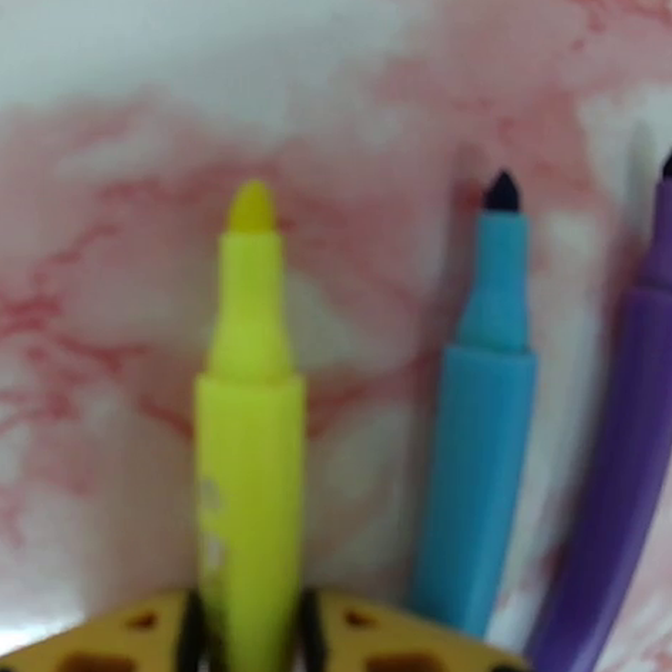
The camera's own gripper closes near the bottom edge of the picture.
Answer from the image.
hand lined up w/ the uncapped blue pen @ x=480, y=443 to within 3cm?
No
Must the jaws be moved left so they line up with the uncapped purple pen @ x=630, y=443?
No
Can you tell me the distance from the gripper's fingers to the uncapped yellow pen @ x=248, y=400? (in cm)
4.3cm
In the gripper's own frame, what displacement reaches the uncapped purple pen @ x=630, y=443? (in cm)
5.9cm right / 3.0cm up / 0.7cm forward
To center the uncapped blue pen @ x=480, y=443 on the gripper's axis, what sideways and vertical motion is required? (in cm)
2.9cm right / 3.4cm up
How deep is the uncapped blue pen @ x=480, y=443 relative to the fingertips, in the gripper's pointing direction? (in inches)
0.2in
